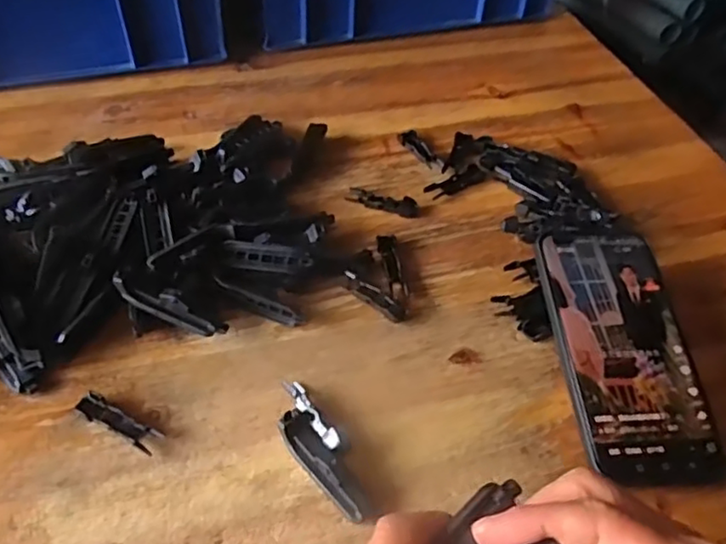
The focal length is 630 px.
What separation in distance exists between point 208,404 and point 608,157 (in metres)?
0.401

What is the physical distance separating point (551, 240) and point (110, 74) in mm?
441

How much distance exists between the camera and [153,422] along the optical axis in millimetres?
360

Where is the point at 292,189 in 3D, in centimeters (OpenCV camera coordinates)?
(-5.5, -6.4, 49.0)

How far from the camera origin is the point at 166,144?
1.742ft

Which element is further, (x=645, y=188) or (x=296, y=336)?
(x=645, y=188)

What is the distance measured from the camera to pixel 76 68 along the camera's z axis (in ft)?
1.942

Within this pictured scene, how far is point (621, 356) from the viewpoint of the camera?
0.379 meters

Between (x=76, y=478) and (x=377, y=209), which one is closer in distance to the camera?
(x=76, y=478)

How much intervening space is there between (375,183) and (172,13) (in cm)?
25.3

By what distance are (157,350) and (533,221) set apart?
281 millimetres

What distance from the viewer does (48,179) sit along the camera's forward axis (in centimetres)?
47.1

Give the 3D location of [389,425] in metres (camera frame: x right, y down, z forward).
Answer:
(0.016, 0.090, 0.371)

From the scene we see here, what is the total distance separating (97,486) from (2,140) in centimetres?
33.9

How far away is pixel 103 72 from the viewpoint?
0.599 meters

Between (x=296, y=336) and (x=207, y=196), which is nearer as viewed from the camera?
(x=296, y=336)

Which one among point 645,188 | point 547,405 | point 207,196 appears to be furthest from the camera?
point 645,188

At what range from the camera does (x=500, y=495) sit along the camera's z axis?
249 mm

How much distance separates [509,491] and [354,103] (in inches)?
17.01

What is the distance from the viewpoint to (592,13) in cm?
95.5

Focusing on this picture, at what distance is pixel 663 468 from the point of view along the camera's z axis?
34.6 centimetres

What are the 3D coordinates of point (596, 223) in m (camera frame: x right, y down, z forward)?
(0.176, -0.036, 0.479)

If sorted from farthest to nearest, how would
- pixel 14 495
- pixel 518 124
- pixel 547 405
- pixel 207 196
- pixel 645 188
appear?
pixel 518 124 > pixel 645 188 > pixel 207 196 > pixel 547 405 > pixel 14 495
